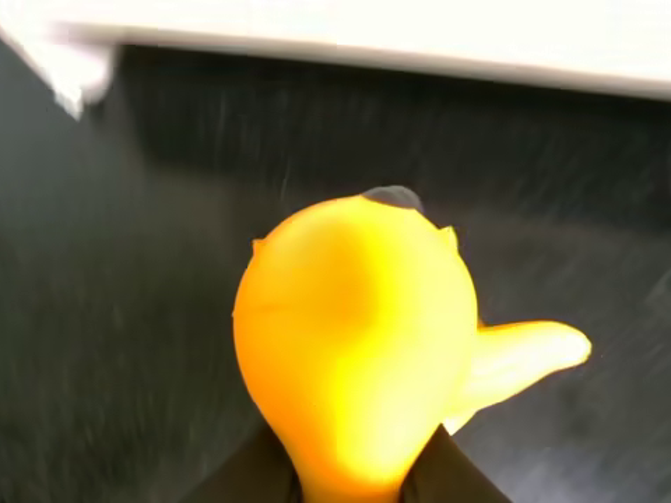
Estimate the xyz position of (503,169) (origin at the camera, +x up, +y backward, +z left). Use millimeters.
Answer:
(47, -263, -97)

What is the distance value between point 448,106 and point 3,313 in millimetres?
292

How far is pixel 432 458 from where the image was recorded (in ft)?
0.221

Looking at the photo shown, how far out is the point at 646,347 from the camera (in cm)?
22.4

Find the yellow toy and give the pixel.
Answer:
(359, 350)

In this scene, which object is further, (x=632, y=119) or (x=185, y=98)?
(x=185, y=98)

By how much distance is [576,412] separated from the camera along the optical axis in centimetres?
21.7

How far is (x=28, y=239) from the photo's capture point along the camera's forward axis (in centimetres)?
27.4

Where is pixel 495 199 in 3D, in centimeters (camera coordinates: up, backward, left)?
(3.0, -25.7, -9.0)

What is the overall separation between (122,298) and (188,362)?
56mm

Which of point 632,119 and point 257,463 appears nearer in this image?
point 257,463

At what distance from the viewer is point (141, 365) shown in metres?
0.242

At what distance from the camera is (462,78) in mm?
285

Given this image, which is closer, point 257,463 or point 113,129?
point 257,463

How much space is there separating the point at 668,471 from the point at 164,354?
0.251 m

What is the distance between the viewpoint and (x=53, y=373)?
0.244 metres

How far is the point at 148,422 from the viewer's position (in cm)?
23.1

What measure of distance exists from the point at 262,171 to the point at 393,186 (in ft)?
0.263
